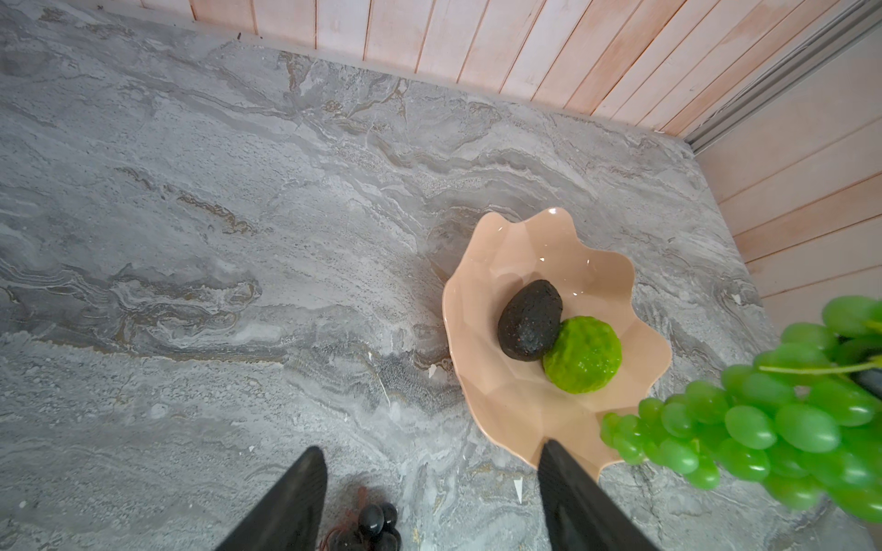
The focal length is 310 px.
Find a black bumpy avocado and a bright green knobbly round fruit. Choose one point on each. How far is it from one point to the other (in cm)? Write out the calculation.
Black bumpy avocado: pixel (528, 328), depth ≈ 29.0 cm
Bright green knobbly round fruit: pixel (583, 358), depth ≈ 28.5 cm
Gap in the image plane ≈ 5.6 cm
Depth gap = 29.0 − 28.5 = 0.5 cm
Total distance = √(gap in the image plane² + depth gap²) = √(5.6² + 0.5²) = 5.6 cm
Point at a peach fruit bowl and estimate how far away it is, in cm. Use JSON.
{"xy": [525, 412], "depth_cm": 30.1}
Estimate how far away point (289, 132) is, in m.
0.34
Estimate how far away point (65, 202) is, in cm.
25.3
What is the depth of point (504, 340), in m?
0.30
